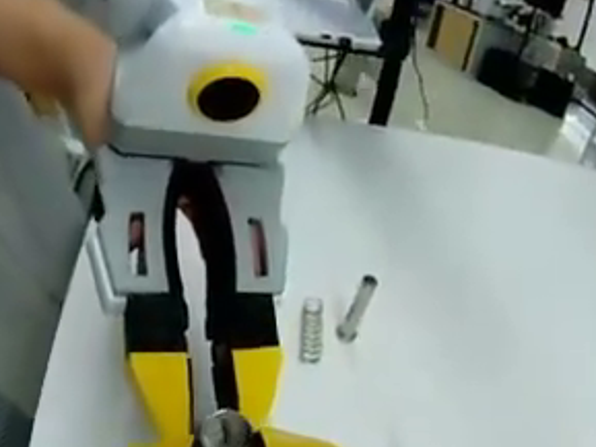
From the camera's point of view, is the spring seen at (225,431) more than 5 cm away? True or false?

True

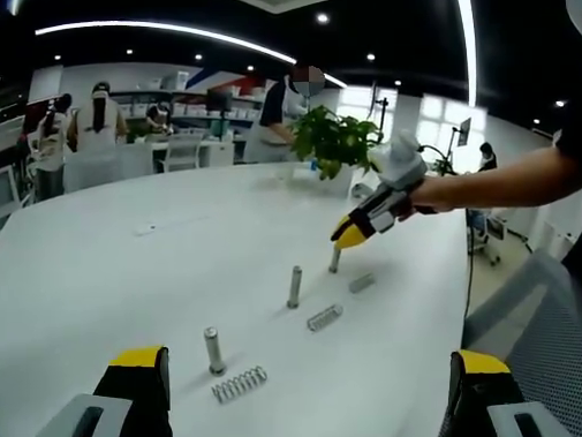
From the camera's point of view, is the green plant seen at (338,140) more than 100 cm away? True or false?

False

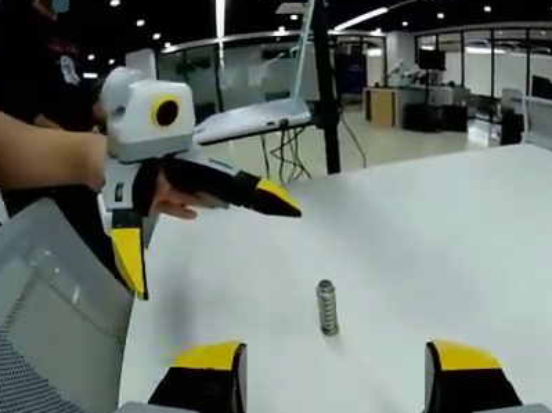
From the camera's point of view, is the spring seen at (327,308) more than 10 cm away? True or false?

True

